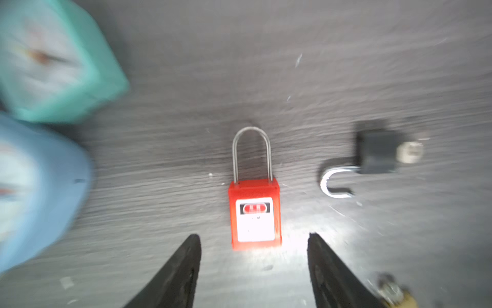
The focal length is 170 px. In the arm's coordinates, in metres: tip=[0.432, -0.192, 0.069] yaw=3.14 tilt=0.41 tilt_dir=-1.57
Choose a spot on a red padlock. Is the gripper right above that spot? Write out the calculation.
Red padlock: pixel (253, 195)
Where the gripper would land: (250, 217)
Gap right in the image ≈ 0.002 m
Gap up in the image ≈ 0.016 m
Image right, in the arm's axes = (cos(yaw), sin(yaw)) = (cos(3.14), sin(3.14)) = (-1.000, 0.002)
Image up, in the arm's axes = (-sin(yaw), cos(yaw)) = (-0.002, -1.000)
Move = gap right * image right + gap up * image up = 0.002 * (-1.000, 0.002) + 0.016 * (-0.002, -1.000) = (-0.002, -0.016) m
New position = tip + move = (0.432, -0.192) + (-0.002, -0.016) = (0.430, -0.208) m
Length of the move = sqrt((-0.002)^2 + (-0.016)^2) = 0.016 m
Lined up (within 0.02 m)? 0.016 < 0.02, so yes
